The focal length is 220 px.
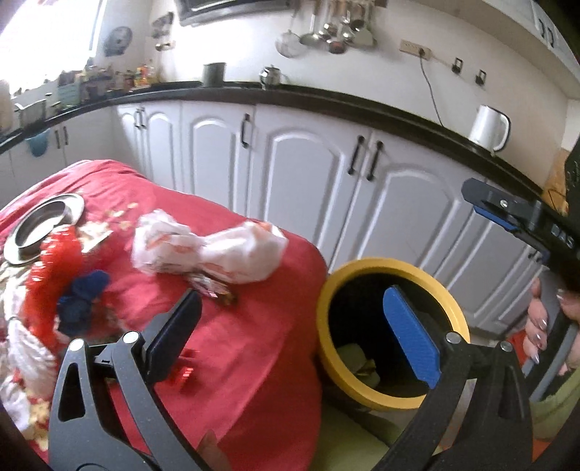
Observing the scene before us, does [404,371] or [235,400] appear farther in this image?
[404,371]

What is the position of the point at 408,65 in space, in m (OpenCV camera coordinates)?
(0.601, -0.831, 0.773)

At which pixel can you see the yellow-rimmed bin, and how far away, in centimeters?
[326,348], 23.9 centimeters

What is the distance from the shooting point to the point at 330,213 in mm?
778

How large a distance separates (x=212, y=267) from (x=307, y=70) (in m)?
1.249

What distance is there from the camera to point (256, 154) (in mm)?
783

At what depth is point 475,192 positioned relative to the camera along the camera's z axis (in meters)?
0.128

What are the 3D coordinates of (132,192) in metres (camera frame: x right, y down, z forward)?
(-0.278, -0.068, 0.319)

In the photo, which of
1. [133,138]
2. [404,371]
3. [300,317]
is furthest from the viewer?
[133,138]

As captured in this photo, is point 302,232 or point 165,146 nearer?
point 302,232

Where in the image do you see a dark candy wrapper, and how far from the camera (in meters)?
(218, 292), 0.197 meters

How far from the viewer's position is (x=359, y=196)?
69.7cm

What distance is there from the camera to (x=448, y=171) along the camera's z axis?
0.523 m

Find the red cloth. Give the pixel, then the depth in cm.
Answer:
[254,326], 19.1 cm

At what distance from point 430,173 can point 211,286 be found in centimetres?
64.9

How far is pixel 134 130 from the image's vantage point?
3.329 ft

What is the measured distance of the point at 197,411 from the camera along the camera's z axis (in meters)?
0.115

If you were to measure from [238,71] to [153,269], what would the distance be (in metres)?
1.454

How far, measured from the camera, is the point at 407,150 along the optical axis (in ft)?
1.825

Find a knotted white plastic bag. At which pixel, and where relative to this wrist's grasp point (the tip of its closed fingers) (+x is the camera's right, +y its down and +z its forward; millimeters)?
[210, 252], offset (-76, -14, 75)

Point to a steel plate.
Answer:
(40,226)

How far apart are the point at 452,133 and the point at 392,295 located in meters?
1.173
